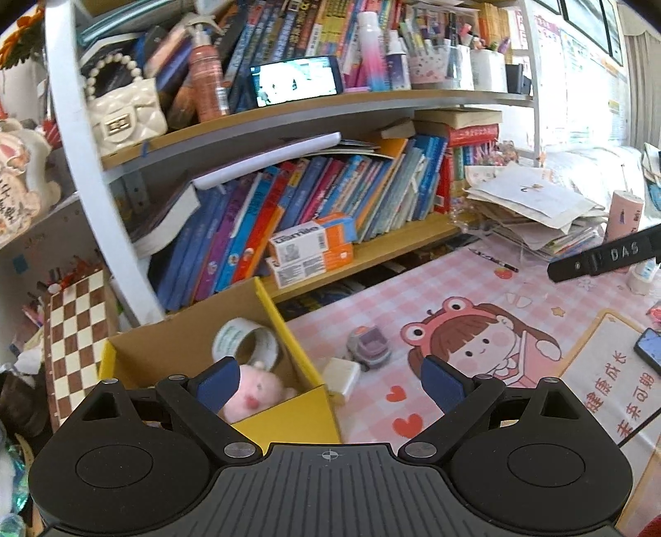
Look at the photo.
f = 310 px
[request] Find the depth of the point at (519,424). (Unit: mm)
[reply] 61 mm
[request] Give me the range from the camera to the point at (359,361). (Unit: mm)
[reply] 400 mm
[request] What margin of depth does the point at (326,72) have over the point at (126,70), in mm?
[reply] 136 mm
[request] What's the camera depth reading for the point at (567,185), in mm?
[reply] 879 mm
[request] Could you figure out which of the point at (496,127) and the point at (552,118) is farther away?
[reply] The point at (552,118)
